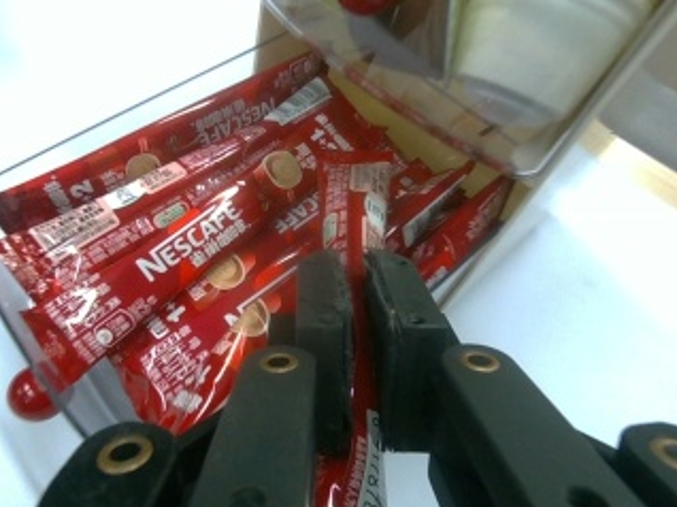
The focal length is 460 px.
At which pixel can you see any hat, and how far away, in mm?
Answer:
not visible
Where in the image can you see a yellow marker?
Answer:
not found
